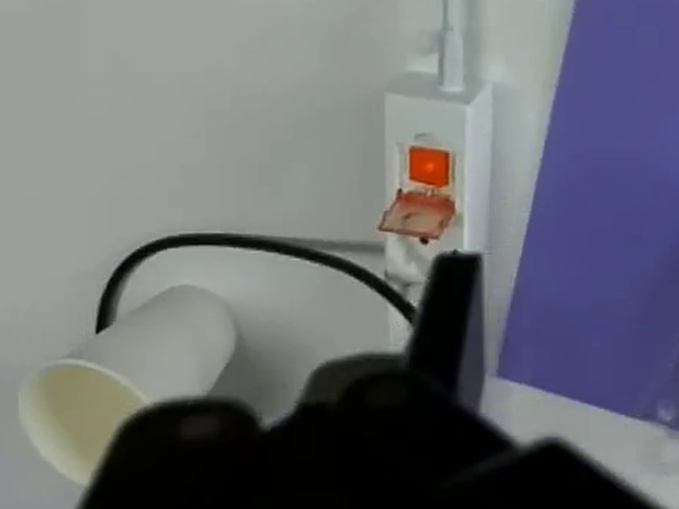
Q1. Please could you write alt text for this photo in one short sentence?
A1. A dark gripper in front of a white box with an orange-red switch, beside a white cylinder, a black cable and a purple panel.

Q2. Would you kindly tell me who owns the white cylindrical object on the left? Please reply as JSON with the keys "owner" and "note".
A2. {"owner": null, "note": "The photo can't show who owns it, so I can't tell."}

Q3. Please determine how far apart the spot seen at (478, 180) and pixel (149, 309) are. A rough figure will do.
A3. 9 in.

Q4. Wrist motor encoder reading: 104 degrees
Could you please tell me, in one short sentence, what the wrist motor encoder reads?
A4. The wrist motor encoder reads 104 degrees.

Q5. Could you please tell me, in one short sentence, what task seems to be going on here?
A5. The gripper seems to be working at a white box with a switch on it, perhaps to operate the switch or its cover.

